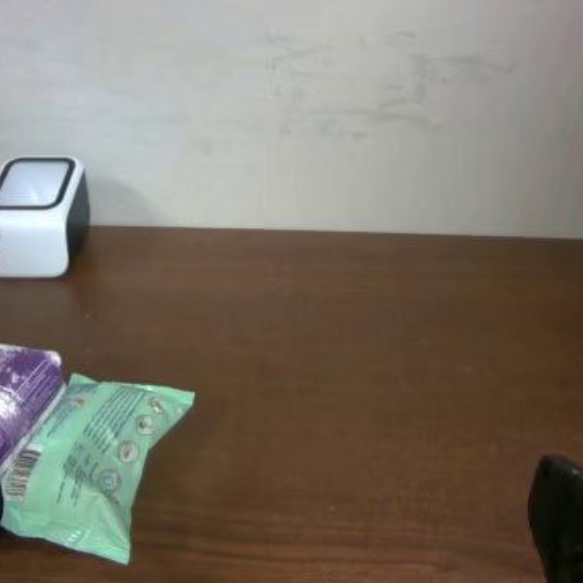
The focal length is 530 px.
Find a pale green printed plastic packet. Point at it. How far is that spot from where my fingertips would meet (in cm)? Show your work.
Where the fingertips would meet: at (258, 482), depth ≈ 9.5 cm
Pale green printed plastic packet: at (72, 480), depth ≈ 25.6 cm
Forward = object depth - fingertip depth = 25.6 - 9.5 = 16.1 cm
Right of the fingertips ≈ -9.1 cm
Down from the fingertips ≈ 5.8 cm
Distance = √(forward² + right² + down²) = √(16.1² + (-9.1)² + 5.8²) = 19.4 cm
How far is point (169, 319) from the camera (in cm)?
45.8
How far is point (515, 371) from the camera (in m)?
0.40
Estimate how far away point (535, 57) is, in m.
0.52
